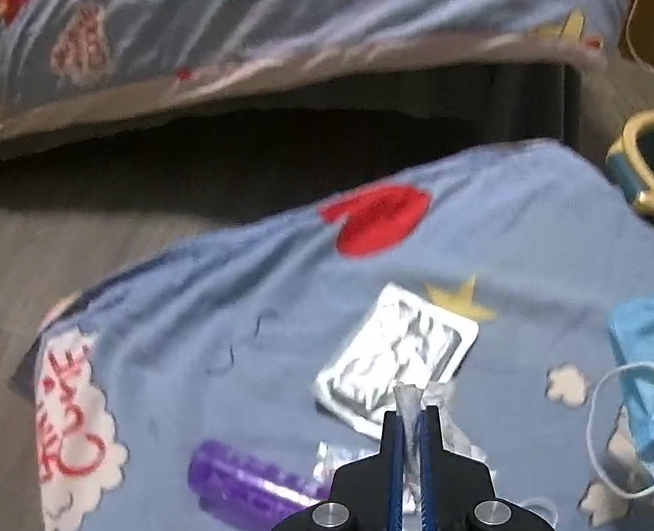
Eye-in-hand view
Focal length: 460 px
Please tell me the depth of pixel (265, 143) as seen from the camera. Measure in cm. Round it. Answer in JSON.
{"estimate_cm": 88}
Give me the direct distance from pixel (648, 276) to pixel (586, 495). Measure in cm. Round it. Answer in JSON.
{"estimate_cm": 19}
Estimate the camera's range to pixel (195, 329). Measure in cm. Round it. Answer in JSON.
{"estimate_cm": 31}
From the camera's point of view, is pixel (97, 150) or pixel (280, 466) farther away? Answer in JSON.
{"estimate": "pixel (97, 150)"}
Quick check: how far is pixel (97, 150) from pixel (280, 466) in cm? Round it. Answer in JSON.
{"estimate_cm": 99}
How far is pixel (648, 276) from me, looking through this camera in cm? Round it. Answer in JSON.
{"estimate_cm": 29}
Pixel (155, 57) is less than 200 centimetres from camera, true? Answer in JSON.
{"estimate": true}
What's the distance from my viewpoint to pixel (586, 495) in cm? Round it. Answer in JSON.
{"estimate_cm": 20}
